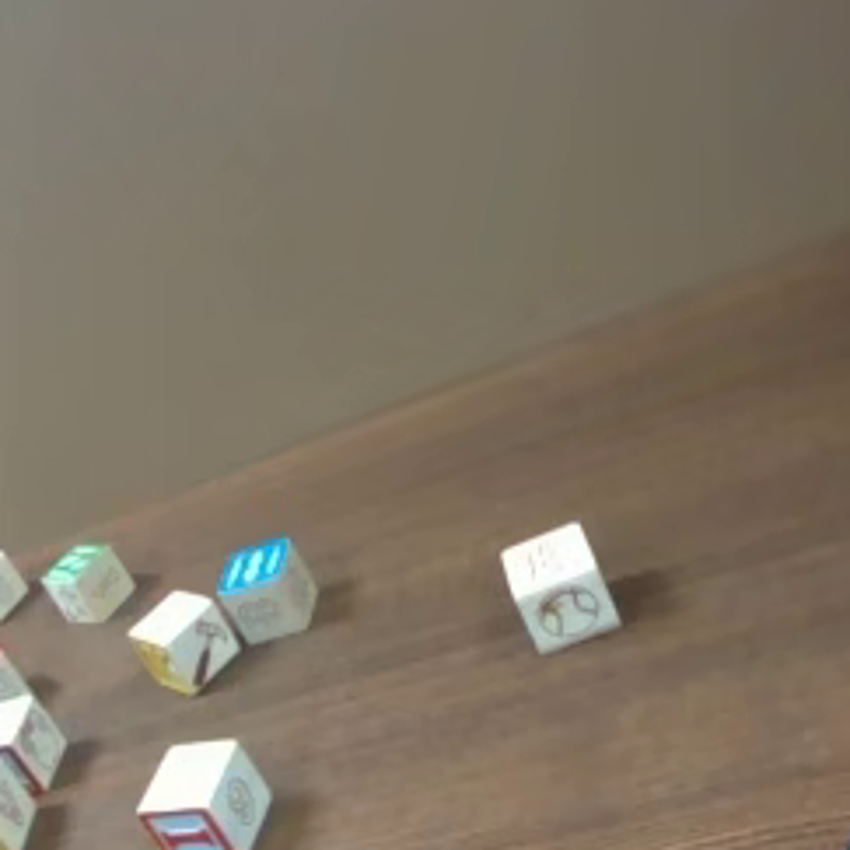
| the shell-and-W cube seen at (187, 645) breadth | 3.9 cm |
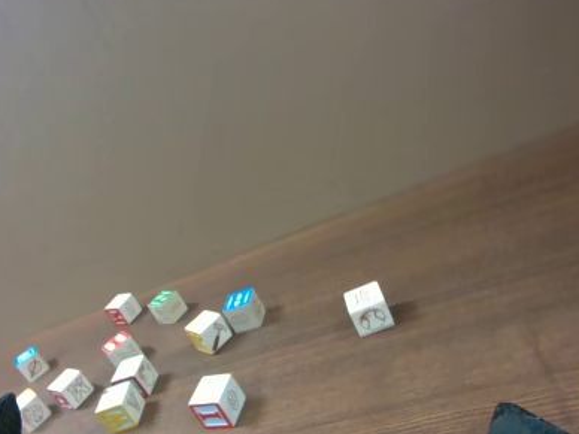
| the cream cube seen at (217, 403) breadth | 4.0 cm |
